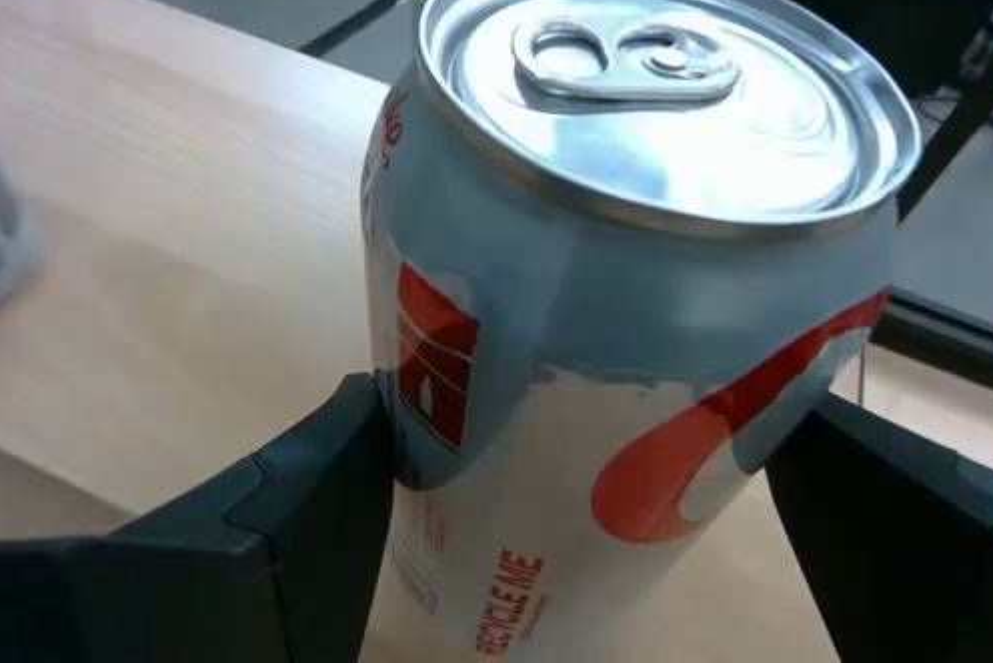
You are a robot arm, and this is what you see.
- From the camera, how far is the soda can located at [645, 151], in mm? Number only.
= 62
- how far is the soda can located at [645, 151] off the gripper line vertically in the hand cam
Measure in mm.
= 47 up
